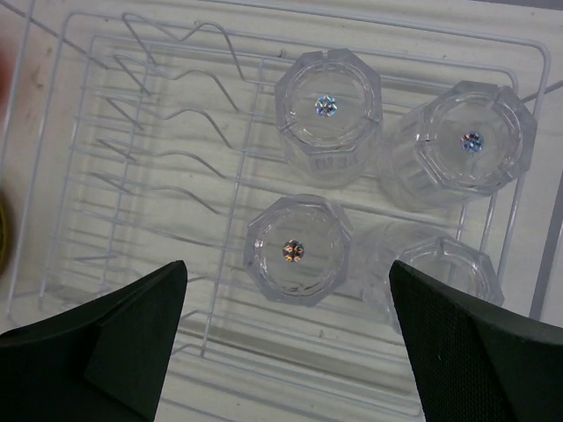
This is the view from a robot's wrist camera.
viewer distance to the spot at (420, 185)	216 mm
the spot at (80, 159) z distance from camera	352 mm
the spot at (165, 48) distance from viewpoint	337 mm
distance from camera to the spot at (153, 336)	111 mm
